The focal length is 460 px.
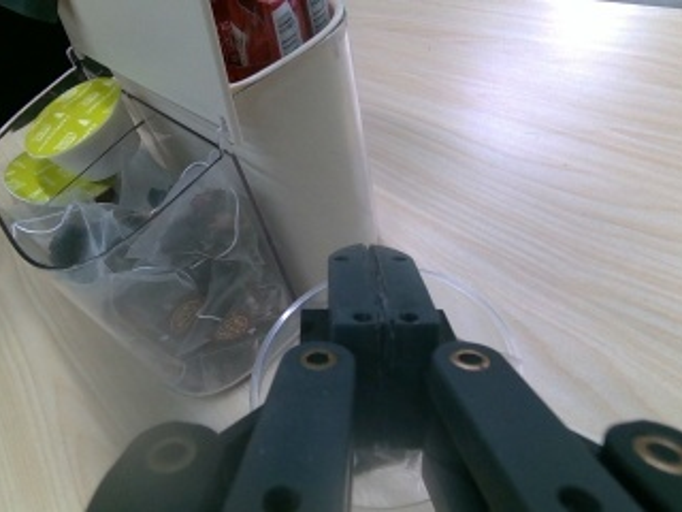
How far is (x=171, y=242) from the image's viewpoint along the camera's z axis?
17.0cm

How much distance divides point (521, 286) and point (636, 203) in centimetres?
8.6

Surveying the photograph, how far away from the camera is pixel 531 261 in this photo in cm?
24.7

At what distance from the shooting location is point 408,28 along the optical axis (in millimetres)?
464

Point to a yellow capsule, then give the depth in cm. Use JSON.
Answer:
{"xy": [73, 114], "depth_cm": 21.3}

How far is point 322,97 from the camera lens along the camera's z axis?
174mm

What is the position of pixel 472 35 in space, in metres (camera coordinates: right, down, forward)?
(0.120, -0.202, 0.427)

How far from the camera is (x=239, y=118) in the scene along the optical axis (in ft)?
0.496

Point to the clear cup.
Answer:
(472, 321)

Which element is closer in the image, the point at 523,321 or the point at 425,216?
the point at 523,321

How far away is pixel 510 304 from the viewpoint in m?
0.233

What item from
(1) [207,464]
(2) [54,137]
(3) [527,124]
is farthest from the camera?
(3) [527,124]

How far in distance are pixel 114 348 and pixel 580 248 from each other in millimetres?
267

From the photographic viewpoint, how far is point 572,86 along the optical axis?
342 mm

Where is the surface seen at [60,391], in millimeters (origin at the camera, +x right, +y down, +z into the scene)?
(-158, 76, 253)

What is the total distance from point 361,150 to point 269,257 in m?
0.065

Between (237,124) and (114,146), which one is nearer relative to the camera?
(237,124)

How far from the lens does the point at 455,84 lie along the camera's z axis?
0.377m
